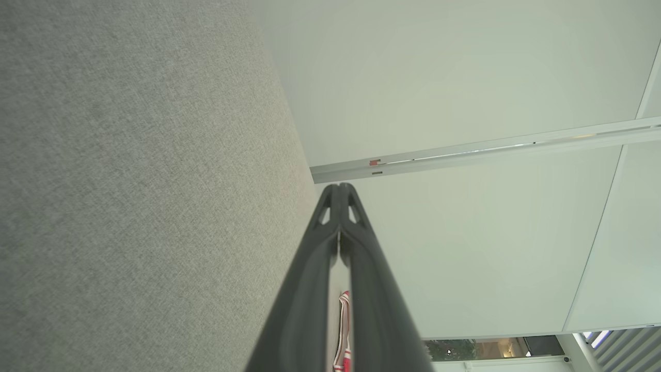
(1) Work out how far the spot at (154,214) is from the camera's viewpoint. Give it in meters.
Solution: roughly 0.167 meters
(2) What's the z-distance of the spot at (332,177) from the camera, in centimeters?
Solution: roughly 86.4 centimeters
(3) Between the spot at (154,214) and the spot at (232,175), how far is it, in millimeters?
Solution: roughly 88 millimeters
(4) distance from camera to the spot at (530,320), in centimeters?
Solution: roughly 105.6 centimeters
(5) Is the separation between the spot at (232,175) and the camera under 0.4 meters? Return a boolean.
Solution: true
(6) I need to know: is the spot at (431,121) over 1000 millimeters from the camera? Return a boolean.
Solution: false
